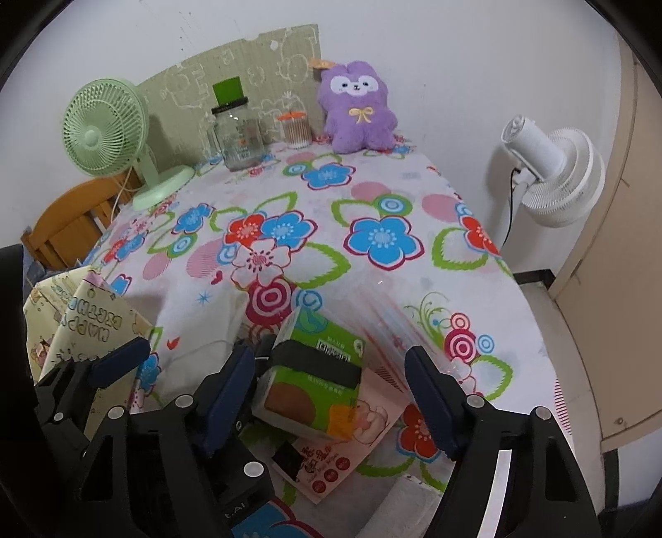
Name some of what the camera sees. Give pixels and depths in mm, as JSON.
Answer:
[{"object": "pink printed packet", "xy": [351, 451], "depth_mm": 128}, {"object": "green tissue pack", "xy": [314, 385], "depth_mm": 128}]

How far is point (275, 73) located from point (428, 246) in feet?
1.626

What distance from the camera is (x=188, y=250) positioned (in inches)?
11.63

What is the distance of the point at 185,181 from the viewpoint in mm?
464

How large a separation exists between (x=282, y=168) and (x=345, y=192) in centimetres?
15.5

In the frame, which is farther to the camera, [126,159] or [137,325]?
[126,159]

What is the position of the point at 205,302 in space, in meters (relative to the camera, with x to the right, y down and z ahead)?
(-0.123, 0.018, 0.232)

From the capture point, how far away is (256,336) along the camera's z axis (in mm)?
201

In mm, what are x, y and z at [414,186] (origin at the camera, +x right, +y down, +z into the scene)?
(118, -134, 322)

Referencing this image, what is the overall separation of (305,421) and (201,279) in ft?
0.668

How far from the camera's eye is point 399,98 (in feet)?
1.490

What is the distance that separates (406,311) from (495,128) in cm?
64.6

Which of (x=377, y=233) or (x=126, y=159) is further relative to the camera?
(x=126, y=159)

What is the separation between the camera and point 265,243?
0.278 meters

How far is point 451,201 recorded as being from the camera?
292 millimetres

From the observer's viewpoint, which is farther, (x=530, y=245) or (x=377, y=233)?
(x=530, y=245)

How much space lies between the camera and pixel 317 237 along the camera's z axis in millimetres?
270

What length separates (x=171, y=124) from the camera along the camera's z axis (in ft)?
1.476
